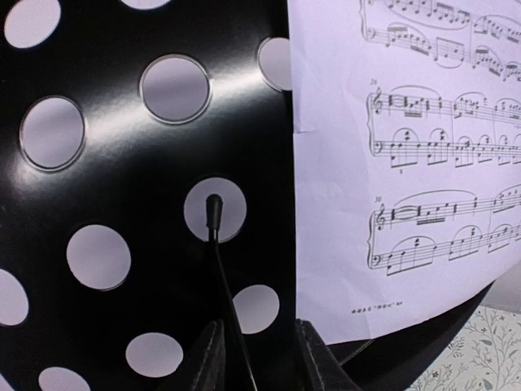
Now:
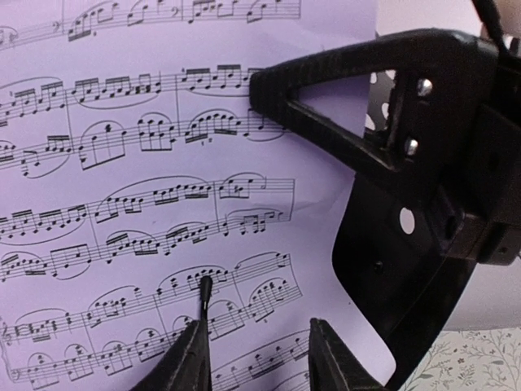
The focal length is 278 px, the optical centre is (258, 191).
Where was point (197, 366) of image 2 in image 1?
on the gripper
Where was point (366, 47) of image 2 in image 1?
moved
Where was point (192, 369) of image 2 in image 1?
on the gripper
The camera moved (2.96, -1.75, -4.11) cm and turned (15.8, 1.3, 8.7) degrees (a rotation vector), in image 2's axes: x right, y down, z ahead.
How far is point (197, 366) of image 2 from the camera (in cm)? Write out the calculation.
Same point in image 1: it moves with the camera, so can't triangulate
Depth by eye: about 7.8 cm
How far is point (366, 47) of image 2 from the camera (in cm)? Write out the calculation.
Same point in image 1: it moved, so can't triangulate
Depth by eye: about 7.5 cm
